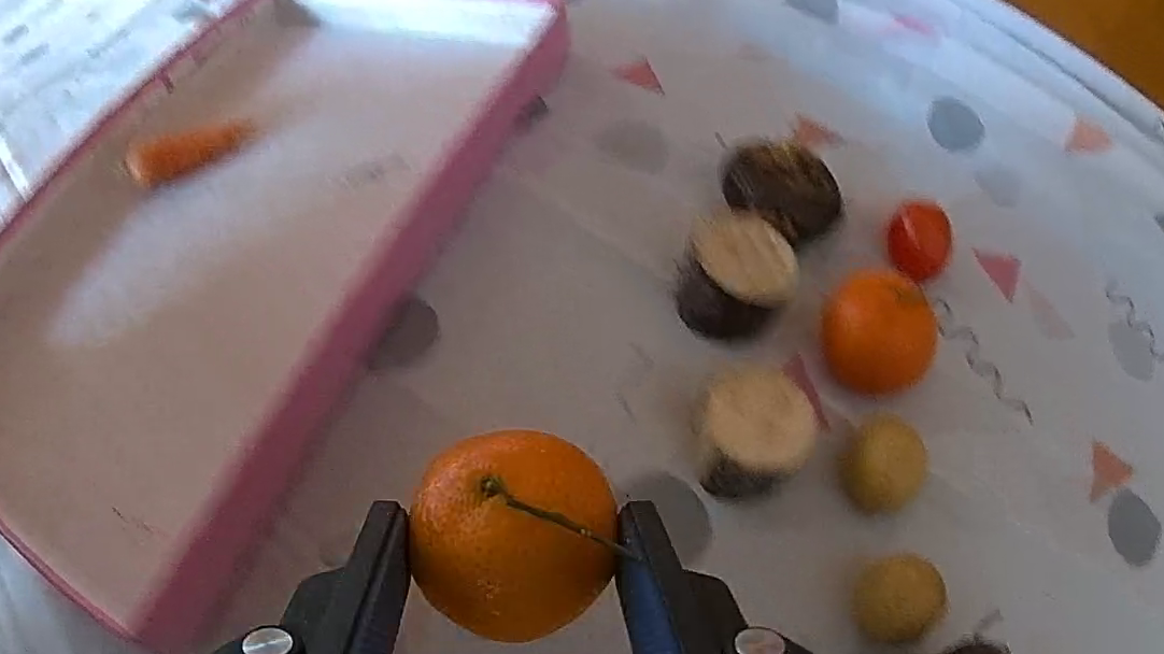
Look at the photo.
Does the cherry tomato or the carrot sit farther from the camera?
carrot
